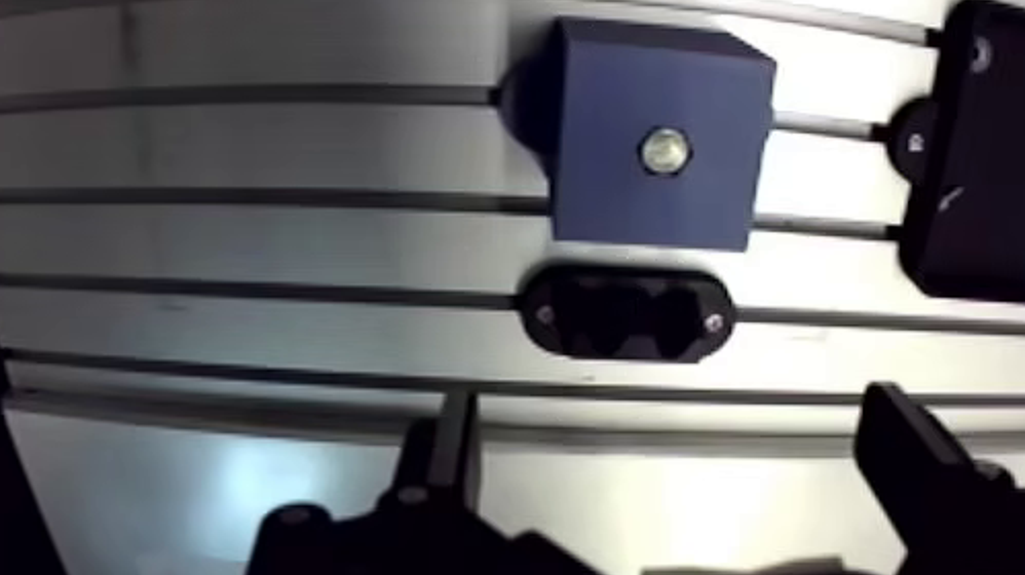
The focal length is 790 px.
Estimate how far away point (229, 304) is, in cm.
38.1
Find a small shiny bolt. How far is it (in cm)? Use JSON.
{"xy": [666, 150], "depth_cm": 27.0}
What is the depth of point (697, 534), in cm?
44.6
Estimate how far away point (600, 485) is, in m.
0.426
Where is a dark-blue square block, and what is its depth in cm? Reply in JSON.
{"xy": [666, 87], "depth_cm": 26.2}
